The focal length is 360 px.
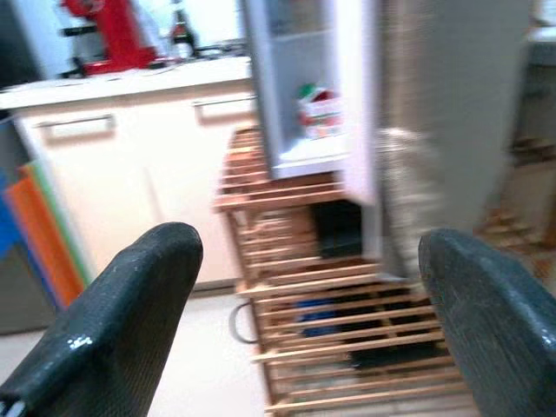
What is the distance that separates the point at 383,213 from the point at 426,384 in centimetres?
77.4

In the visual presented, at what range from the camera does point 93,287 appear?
0.216ft

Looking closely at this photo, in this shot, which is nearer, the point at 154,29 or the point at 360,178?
the point at 360,178

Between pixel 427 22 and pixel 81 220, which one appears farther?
pixel 81 220

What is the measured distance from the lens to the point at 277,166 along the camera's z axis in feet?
1.966

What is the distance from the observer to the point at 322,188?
1.907ft

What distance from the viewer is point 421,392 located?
0.867 metres

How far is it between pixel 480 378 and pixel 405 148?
0.750ft

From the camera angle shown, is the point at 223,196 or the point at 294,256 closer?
the point at 223,196

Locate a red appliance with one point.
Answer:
(109,35)

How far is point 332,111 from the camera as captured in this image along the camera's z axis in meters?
0.648

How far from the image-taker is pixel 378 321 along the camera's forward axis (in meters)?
0.825

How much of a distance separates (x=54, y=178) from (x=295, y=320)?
810 millimetres

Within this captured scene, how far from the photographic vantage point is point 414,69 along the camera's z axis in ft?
0.830

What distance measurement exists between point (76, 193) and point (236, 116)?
544mm

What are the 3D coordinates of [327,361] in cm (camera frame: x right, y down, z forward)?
(12.7, 41.0, 94.5)

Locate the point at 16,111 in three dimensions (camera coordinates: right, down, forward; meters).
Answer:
(-0.709, -0.263, 0.940)

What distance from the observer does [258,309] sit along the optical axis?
2.333ft
